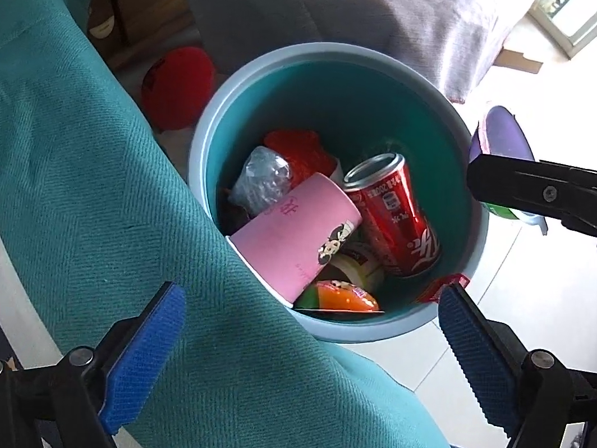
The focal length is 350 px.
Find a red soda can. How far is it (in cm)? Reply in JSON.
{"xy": [393, 219], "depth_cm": 25.5}
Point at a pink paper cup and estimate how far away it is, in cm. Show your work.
Pixel: (298, 241)
Edges: (275, 203), (325, 265)
Apparent size = sqrt((325 - 275)**2 + (265 - 203)**2) = 80 px
Real size ~ 5.6 cm
Depth = focal length * real size / apparent size = 350 * 5.6 / 80 = 24.5 cm
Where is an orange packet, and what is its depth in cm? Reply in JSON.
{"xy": [340, 300], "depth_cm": 24.1}
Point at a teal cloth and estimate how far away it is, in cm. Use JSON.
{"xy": [68, 168], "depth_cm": 14.6}
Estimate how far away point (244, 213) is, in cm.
30.7
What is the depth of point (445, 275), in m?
0.245
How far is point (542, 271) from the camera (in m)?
0.769
